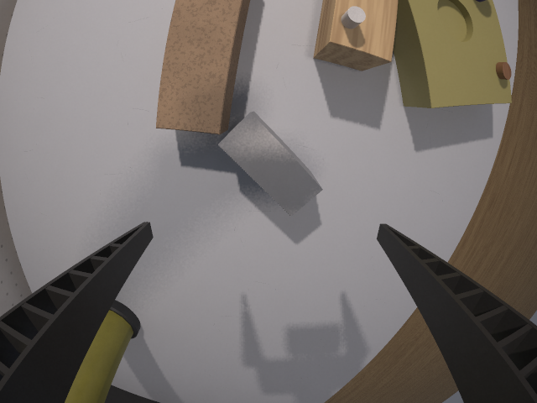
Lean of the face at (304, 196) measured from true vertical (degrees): 90
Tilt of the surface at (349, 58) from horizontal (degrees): 90
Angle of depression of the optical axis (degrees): 68
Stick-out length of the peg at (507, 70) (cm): 1
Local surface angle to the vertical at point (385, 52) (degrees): 90
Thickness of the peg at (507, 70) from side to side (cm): 2
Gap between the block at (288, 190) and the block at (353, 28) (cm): 8
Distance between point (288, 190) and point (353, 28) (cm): 14
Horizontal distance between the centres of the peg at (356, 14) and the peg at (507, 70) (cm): 19
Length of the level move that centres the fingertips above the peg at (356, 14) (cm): 14
